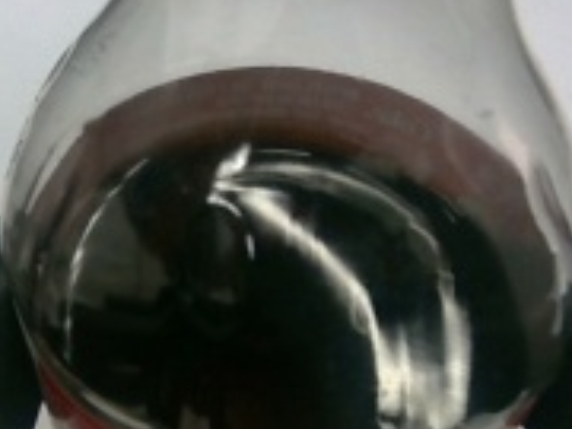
does the small cola bottle at 293,290 sit further than 10 cm away from the lens
Write 1 for yes and 0 for no.
0
does the surface at 290,230 sit further than 5 cm away from the lens
Write 1 for yes and 0 for no.
1
does the surface at 328,408 sit further than 3 cm away from the lens
Write 1 for yes and 0 for no.
1
does the surface at 405,42 sit further than 10 cm away from the lens
Write 1 for yes and 0 for no.
0
does the surface at 532,14 sit further than 63 cm away from the lens
Write 1 for yes and 0 for no.
0
does the surface at 1,421 sit further than 3 cm away from the lens
Write 1 for yes and 0 for no.
1
Depth estimate for the surface at 370,239, please.
6.6 cm
Depth of the surface at 170,135 from the viewer?
6.7 cm
